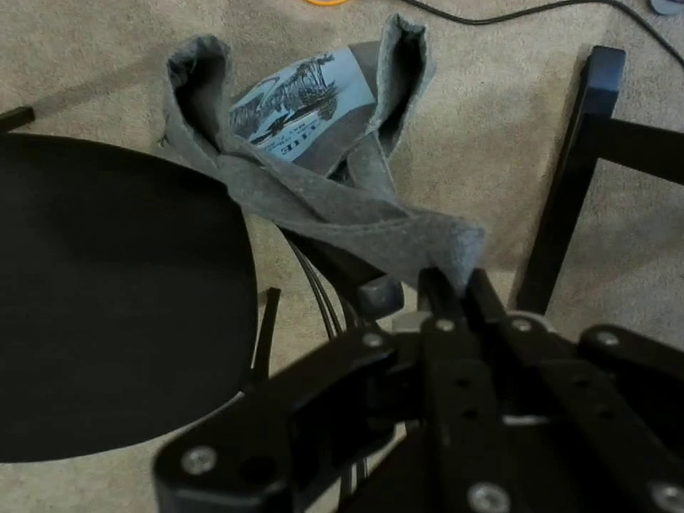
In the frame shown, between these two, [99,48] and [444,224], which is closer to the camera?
[444,224]

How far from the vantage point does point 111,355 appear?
0.722m

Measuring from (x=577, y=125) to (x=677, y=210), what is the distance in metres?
0.454

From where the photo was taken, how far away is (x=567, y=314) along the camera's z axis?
141.9 cm

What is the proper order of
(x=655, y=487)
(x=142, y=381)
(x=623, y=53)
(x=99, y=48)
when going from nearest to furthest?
(x=655, y=487), (x=142, y=381), (x=99, y=48), (x=623, y=53)

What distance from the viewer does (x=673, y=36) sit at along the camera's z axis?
3.818ft

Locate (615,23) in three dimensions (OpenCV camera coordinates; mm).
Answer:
(604, -515, 1133)

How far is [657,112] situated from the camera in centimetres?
122.9

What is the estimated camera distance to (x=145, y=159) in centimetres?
68.2

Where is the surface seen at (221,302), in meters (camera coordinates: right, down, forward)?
(-0.165, 0.063, 0.727)

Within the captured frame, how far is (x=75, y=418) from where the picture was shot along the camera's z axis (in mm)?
755

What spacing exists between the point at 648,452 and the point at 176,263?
0.674m

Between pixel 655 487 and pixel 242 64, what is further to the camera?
pixel 242 64

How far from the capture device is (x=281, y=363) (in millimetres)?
1342

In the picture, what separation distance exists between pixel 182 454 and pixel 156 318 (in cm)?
66.8

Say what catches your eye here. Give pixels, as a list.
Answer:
- blue printed panel (305,108)

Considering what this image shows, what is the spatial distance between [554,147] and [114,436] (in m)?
1.085

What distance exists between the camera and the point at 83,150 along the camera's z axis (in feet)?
2.152
